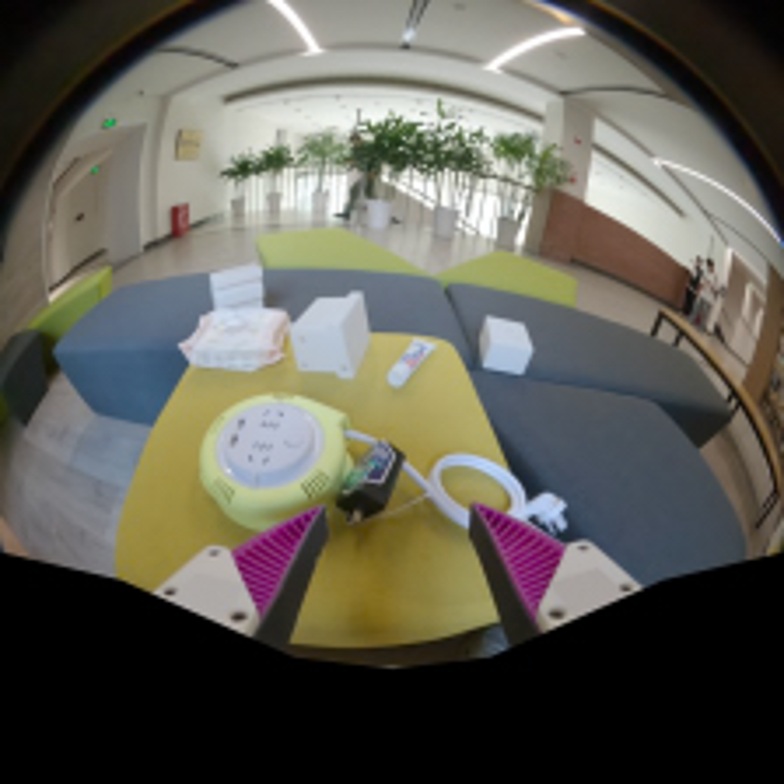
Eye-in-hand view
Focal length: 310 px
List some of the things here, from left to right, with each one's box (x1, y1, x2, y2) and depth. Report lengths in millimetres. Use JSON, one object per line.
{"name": "red fire extinguisher box", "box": [172, 203, 189, 238], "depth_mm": 3336}
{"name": "white box", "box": [210, 262, 262, 290], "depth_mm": 522}
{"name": "white box", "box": [214, 280, 262, 308], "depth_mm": 533}
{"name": "green potted plant", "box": [220, 150, 256, 217], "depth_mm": 4193}
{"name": "green ottoman", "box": [256, 228, 427, 276], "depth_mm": 1105}
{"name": "green potted plant", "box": [256, 144, 294, 214], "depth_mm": 4204}
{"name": "white box", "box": [290, 290, 371, 378], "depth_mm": 356}
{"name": "green potted plant", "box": [298, 130, 346, 214], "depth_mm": 4236}
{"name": "black power adapter", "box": [336, 441, 406, 522], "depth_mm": 229}
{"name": "green potted plant", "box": [346, 112, 420, 231], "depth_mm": 2924}
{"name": "white tube", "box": [388, 340, 434, 388], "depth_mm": 426}
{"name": "green potted plant", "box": [413, 102, 490, 238], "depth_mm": 3019}
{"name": "green ottoman", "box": [438, 252, 578, 308], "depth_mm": 1151}
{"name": "white box", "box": [480, 315, 532, 374], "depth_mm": 510}
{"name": "green potted plant", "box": [490, 133, 536, 248], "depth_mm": 2969}

